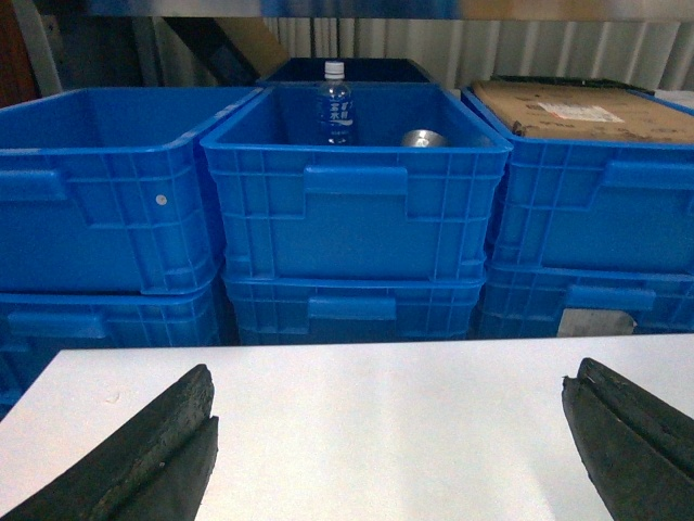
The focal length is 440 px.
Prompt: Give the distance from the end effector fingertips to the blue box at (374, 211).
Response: 37.7cm

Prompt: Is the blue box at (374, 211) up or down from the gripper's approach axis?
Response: down

